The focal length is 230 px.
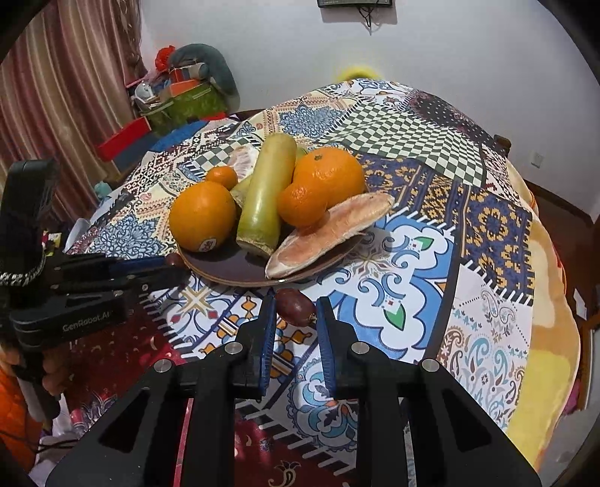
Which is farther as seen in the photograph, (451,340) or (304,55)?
(304,55)

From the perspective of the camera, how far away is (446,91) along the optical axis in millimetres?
840

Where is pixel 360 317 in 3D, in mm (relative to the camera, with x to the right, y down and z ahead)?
(43, 44, 139)

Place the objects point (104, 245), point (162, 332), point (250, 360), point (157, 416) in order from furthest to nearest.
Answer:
1. point (104, 245)
2. point (162, 332)
3. point (250, 360)
4. point (157, 416)

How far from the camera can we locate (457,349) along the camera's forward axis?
0.367 ft

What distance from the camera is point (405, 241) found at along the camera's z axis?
0.175 meters

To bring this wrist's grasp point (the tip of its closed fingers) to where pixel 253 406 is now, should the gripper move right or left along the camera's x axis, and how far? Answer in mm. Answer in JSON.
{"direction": "left", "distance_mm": 24}

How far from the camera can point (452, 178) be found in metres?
0.244

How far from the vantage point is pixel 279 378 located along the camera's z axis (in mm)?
123

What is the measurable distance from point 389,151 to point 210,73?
1.551 metres

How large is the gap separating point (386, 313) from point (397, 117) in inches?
15.66

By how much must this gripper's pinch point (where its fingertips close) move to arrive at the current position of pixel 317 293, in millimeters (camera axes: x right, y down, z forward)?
(15, -5, 30)

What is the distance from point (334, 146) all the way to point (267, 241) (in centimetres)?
21.7

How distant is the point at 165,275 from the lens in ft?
0.527

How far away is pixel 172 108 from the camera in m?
1.160

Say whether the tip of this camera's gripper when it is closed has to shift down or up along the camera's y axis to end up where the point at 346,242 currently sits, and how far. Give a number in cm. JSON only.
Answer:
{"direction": "up", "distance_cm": 4.1}

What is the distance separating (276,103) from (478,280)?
1.614 metres

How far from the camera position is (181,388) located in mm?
61

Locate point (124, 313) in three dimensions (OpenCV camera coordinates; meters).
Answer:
(-0.095, 0.037, 0.102)

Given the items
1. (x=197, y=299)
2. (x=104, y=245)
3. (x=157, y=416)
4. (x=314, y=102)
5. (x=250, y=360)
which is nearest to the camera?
(x=157, y=416)

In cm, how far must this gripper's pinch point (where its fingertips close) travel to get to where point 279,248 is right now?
5.8

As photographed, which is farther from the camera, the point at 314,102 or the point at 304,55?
the point at 304,55

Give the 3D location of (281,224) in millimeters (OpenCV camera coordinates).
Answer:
(-9, -19, 177)

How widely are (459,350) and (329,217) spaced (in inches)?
5.33

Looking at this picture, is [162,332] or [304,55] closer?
[162,332]

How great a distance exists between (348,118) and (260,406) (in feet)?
1.454

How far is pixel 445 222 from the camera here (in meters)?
0.183
